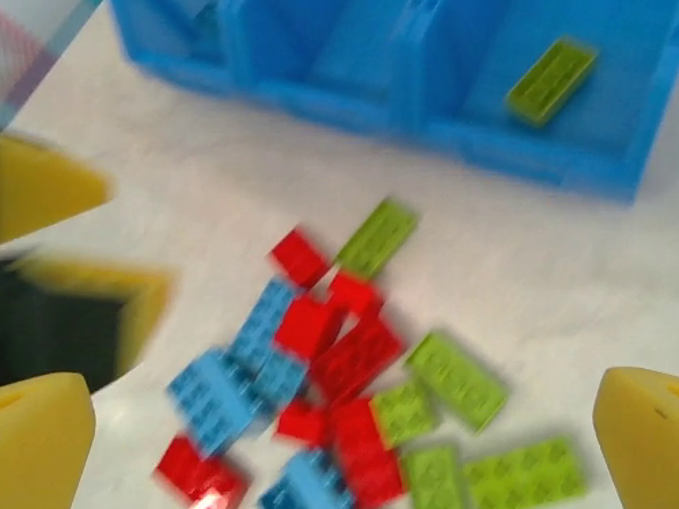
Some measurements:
Input: In the camera's view, should the gripper head left or right to get from the narrower lime brick at x=470, y=391 to the large blue brick at x=250, y=348?
Output: left
Input: Relative to the gripper in the camera image, which side does the lime green brick at x=539, y=474 leave unoccupied, right or left?
Output: left
Input: In OpenGL-style texture coordinates with v = 0 at the bottom of the image, which has the smaller v, the lime green brick at x=539, y=474 or the narrower lime brick at x=470, y=391?
Output: the lime green brick
Input: Is the large blue brick at x=250, y=348 inside a full-height crop that spans from the image's left edge to the gripper?
Output: yes
